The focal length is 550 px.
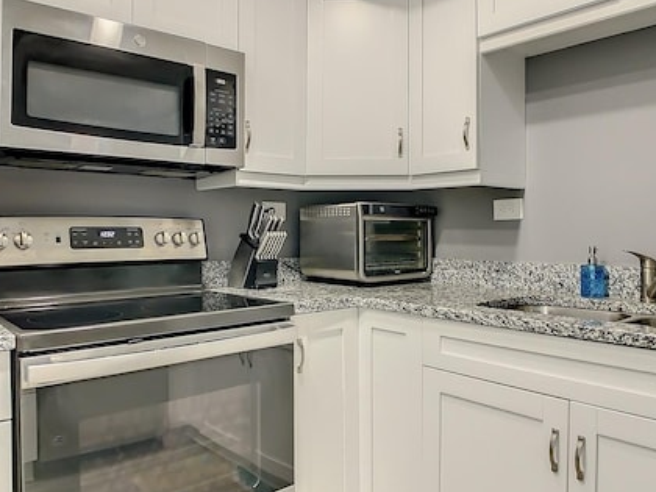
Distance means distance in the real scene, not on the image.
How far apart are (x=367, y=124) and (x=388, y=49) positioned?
0.31 metres

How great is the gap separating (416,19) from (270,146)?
780mm

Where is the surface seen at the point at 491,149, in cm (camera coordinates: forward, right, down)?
(206, 61, -36)

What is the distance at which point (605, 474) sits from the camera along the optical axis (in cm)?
133

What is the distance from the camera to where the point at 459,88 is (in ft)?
6.79

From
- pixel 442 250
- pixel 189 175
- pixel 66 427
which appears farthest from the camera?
pixel 442 250

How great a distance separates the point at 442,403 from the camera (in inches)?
66.8

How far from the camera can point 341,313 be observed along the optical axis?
1.92m

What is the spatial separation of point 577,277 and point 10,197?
1.96 m

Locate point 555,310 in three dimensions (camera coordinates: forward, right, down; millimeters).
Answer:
(1905, 779, 219)

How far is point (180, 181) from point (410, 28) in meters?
1.11

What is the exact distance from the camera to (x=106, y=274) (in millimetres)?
1913

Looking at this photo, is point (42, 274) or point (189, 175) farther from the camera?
point (189, 175)

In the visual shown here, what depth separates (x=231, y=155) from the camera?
1941 mm

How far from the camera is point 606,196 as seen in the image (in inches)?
76.7

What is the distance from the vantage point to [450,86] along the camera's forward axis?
2.10 m

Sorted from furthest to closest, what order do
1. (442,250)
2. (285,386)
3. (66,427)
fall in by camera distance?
(442,250) → (285,386) → (66,427)

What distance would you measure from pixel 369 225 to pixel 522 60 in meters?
0.89

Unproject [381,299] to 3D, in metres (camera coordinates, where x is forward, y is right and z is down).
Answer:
(1.88, 0.18, 0.18)

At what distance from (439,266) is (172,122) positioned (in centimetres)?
132

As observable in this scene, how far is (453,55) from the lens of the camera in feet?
6.84

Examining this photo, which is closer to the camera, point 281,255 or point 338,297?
point 338,297

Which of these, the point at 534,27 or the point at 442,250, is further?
the point at 442,250
